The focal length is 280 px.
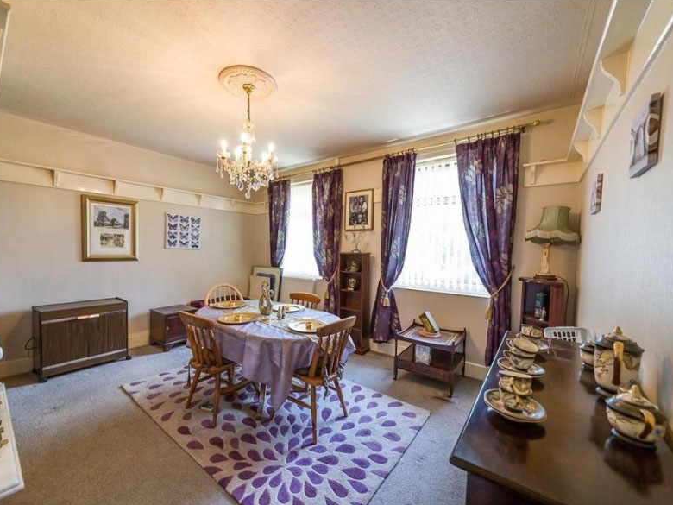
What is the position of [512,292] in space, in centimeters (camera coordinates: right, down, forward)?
(168, 38, 272)

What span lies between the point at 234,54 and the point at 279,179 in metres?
2.84

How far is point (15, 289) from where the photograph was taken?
265 centimetres

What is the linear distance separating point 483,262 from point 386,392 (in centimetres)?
156

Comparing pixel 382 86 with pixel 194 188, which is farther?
pixel 194 188

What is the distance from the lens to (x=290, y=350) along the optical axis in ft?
6.16

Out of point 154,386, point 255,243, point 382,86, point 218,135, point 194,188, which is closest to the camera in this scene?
point 382,86

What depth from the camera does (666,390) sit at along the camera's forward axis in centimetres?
92

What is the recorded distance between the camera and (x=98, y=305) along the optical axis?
114 inches

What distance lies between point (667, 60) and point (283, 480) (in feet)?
8.18

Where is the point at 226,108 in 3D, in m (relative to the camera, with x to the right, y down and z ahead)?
(-1.01, -1.31, 2.46)

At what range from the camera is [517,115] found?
2635 mm

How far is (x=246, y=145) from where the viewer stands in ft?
7.31

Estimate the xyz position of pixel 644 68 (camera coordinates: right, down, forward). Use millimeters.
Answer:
(1188, -713, 1118)

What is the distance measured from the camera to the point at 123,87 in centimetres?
210

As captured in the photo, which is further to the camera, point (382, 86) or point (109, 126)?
point (109, 126)

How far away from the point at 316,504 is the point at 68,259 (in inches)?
139

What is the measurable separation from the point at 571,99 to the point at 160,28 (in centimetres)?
303

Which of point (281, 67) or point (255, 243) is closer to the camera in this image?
point (281, 67)

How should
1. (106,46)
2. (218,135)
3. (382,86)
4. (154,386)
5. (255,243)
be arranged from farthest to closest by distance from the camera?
(255,243) → (218,135) → (154,386) → (382,86) → (106,46)

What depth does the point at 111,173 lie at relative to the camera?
3291 millimetres

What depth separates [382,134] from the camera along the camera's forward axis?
122 inches

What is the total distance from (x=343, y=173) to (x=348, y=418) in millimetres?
2944
